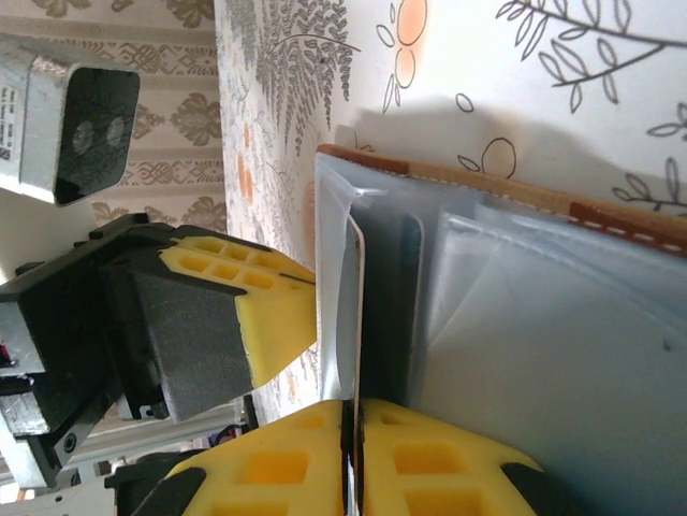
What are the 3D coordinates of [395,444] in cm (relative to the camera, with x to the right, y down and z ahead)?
(0.8, 3.1, 7.0)

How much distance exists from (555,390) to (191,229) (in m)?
0.150

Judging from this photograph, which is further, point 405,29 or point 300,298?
point 300,298

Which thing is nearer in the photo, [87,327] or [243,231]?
[87,327]

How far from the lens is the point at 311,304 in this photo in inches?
5.92

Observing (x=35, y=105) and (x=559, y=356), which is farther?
(x=35, y=105)

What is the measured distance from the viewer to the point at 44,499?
351mm

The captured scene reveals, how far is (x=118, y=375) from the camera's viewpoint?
0.148m

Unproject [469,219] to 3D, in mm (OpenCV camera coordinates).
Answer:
(23, -7, 77)

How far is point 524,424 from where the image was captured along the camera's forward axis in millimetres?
69

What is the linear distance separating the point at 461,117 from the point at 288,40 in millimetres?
136

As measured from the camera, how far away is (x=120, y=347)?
0.146m

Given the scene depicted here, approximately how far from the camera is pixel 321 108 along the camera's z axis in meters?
0.155

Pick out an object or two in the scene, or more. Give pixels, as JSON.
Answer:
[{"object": "credit card", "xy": [346, 302]}]

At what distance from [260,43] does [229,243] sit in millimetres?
136

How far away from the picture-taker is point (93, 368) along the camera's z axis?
0.139 meters

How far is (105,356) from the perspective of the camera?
0.474 feet

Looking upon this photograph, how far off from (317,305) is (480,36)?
0.095 metres
